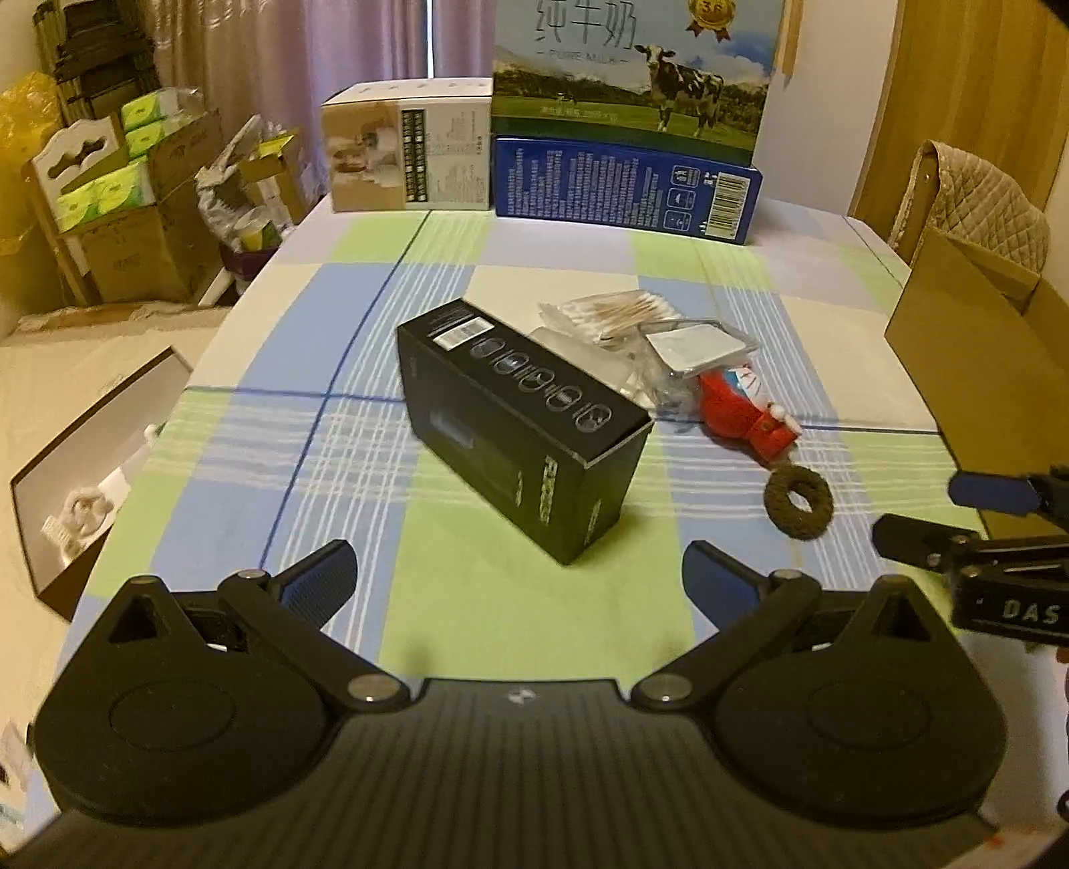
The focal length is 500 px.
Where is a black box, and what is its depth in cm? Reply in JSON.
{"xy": [522, 428], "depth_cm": 20.4}
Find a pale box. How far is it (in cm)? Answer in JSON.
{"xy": [407, 154], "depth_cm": 45.9}
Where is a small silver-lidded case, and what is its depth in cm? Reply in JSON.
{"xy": [702, 348], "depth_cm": 30.8}
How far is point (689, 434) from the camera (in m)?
0.307
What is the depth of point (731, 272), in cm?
45.0
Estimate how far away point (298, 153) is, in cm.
90.1
